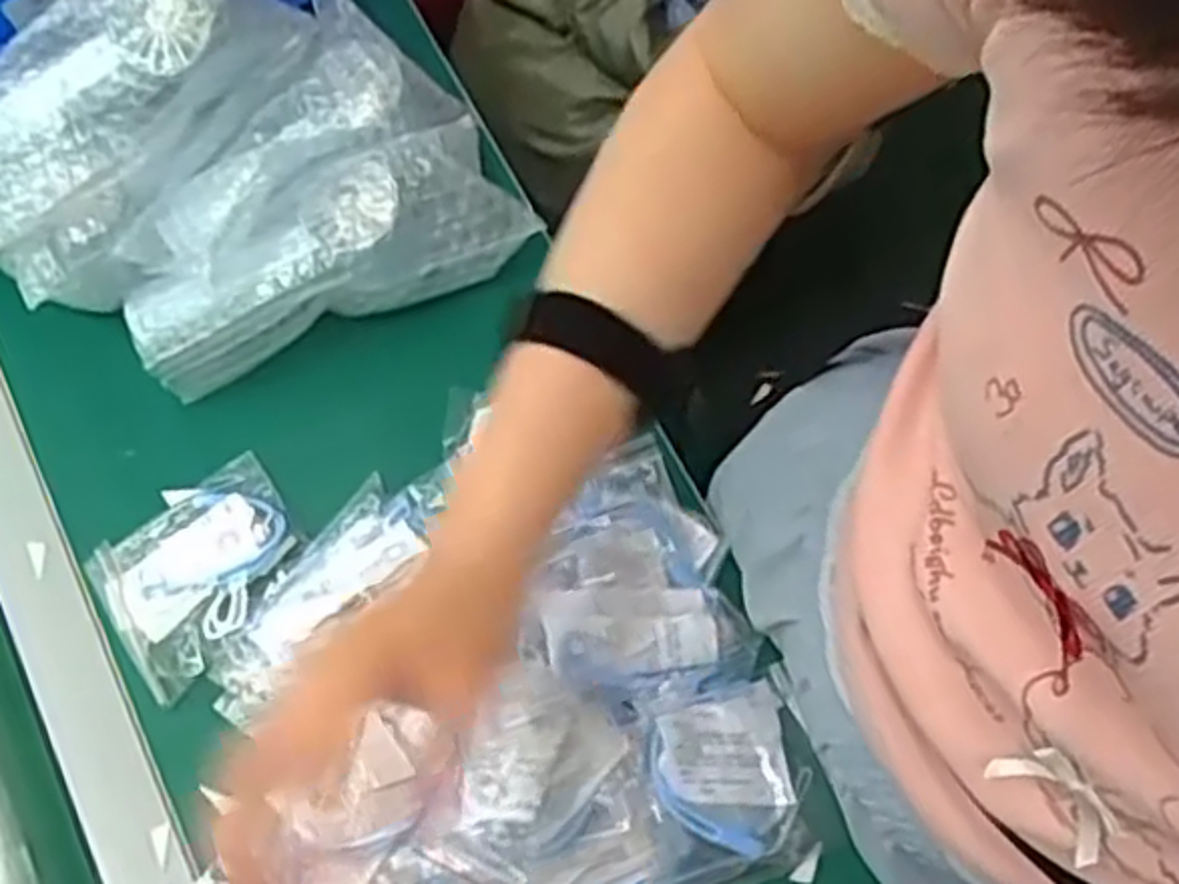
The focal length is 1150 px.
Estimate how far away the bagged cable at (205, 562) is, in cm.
57.5
